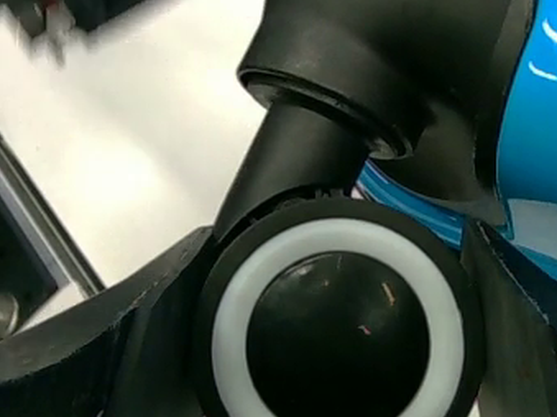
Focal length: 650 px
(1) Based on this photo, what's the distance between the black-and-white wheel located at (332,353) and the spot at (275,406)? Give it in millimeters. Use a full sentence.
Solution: The 3D distance between the black-and-white wheel located at (332,353) and the spot at (275,406) comes to 13 mm.
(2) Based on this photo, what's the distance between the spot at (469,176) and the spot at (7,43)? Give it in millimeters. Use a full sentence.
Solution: The 3D distance between the spot at (469,176) and the spot at (7,43) comes to 452 mm.
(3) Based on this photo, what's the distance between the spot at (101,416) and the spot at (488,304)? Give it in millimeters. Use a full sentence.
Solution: The 3D distance between the spot at (101,416) and the spot at (488,304) comes to 66 mm.
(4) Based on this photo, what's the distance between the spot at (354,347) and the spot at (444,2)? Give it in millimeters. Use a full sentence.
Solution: The 3D distance between the spot at (354,347) and the spot at (444,2) comes to 67 mm.
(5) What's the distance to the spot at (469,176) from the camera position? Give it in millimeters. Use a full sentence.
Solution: The distance from the camera to the spot at (469,176) is 143 mm.
